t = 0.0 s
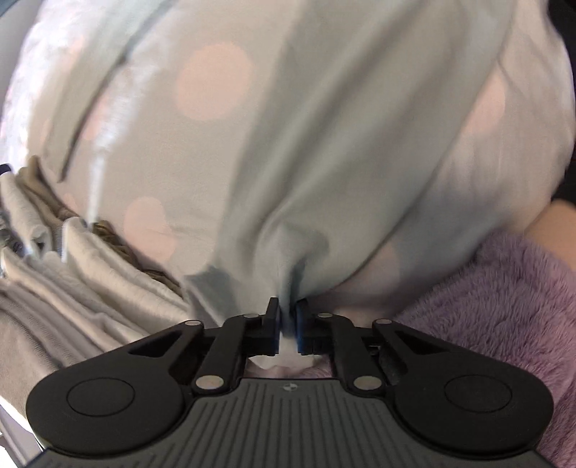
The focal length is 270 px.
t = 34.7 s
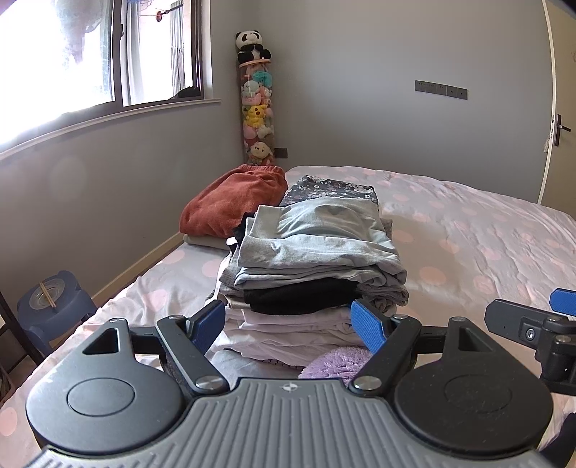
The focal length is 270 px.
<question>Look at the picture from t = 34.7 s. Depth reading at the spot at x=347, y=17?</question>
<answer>152.9 cm.</answer>
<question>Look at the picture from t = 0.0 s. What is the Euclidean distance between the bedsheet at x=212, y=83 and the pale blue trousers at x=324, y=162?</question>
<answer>11.4 cm.</answer>
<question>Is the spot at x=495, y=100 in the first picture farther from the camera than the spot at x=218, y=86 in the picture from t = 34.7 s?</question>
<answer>No.</answer>
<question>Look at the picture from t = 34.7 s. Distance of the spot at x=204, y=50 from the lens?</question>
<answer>155.5 cm.</answer>
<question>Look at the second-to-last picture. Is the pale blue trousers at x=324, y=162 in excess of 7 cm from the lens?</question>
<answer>Yes.</answer>
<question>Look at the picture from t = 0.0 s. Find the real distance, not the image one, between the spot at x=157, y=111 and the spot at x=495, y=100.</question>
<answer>27.2 cm.</answer>
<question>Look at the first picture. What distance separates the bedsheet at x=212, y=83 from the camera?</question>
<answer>18.2 cm.</answer>
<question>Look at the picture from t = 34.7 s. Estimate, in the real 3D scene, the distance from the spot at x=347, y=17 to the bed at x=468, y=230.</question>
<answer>188.6 cm.</answer>
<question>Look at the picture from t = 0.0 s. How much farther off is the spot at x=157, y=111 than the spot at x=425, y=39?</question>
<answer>8.0 cm.</answer>
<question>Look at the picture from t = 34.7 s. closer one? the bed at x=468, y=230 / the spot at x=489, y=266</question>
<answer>The spot at x=489, y=266.</answer>
